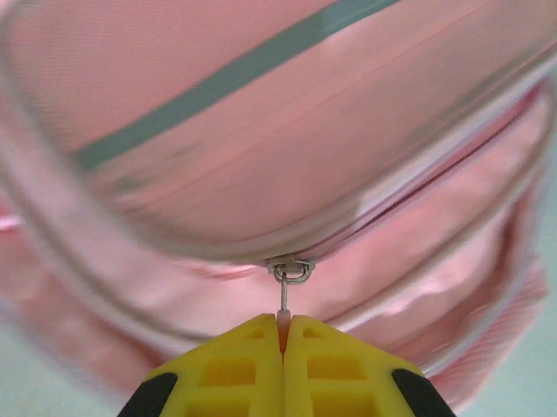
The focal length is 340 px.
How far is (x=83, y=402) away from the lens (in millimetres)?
176

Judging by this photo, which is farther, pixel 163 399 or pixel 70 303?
pixel 70 303

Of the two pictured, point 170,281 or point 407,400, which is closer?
point 407,400

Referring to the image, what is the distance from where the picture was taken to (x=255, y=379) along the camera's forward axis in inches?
2.49

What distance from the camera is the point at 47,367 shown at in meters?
0.176

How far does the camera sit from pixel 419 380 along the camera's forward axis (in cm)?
6.0

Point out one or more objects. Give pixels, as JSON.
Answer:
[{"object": "metal slider", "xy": [291, 267]}]

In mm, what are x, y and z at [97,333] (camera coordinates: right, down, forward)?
(-90, 62, 168)

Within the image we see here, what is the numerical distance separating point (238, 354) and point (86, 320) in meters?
0.131

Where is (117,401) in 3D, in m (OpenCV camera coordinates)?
(-0.080, 0.096, 0.167)

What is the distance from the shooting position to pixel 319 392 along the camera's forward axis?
58mm

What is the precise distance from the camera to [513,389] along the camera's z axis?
24.4cm

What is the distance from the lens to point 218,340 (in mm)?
77

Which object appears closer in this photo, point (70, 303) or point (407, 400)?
point (407, 400)

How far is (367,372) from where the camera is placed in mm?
64

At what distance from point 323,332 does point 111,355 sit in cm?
13.6

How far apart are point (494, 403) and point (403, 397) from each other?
0.813 ft

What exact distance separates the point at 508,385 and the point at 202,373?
27.2cm
